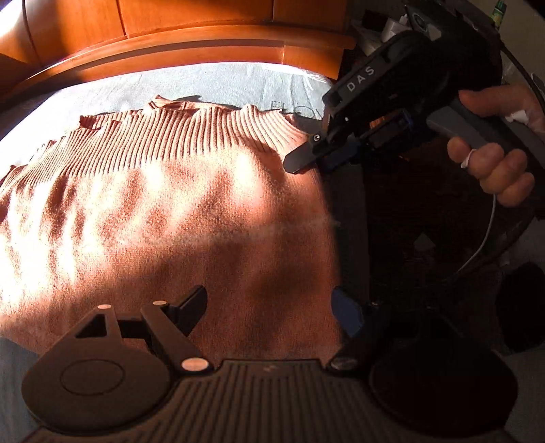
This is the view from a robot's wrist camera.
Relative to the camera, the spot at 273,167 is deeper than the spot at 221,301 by 41 millimetres.
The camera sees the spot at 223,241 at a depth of 210 millimetres.
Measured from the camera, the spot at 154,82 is 340 millimetres away.
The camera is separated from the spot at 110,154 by 247 millimetres.
